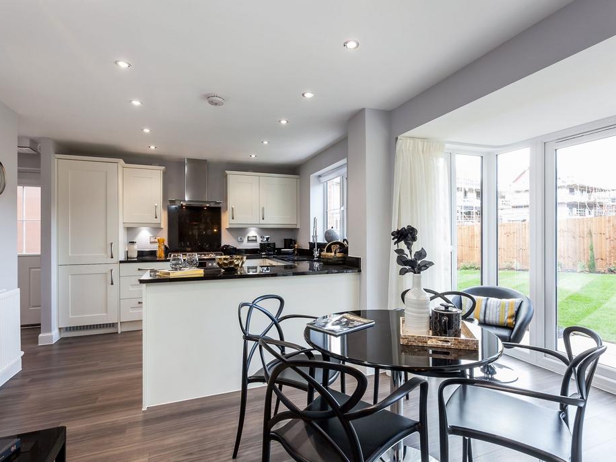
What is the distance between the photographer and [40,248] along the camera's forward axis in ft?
15.0

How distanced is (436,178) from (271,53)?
193cm

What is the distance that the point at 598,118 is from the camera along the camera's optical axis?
2642 millimetres

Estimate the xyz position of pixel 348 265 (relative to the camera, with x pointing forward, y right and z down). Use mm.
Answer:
(3426, 427, 364)

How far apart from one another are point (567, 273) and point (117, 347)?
194 inches

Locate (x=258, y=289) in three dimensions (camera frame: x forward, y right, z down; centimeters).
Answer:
(290, -43, 52)

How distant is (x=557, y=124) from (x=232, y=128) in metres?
3.25

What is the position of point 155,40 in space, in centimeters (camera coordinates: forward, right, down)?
(207, -95, -119)

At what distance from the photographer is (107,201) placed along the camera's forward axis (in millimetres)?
4607

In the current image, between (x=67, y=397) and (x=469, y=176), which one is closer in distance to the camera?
(x=67, y=397)

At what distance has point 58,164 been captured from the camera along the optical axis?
4392 mm

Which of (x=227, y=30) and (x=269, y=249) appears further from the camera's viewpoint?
(x=269, y=249)

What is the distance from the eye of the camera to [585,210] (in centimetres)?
285

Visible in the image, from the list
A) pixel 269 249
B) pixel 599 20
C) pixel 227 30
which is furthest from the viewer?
pixel 269 249

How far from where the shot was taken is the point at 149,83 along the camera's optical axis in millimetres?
2683

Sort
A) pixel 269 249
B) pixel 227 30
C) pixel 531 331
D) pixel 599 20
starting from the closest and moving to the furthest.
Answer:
pixel 599 20, pixel 227 30, pixel 531 331, pixel 269 249

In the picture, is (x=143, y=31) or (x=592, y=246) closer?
(x=143, y=31)

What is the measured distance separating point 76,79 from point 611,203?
446 cm

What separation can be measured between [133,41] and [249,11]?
2.71ft

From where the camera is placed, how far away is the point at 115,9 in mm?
1797

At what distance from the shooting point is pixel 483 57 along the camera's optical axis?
7.23ft

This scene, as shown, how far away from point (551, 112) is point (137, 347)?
15.8 feet

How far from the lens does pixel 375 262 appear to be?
125 inches
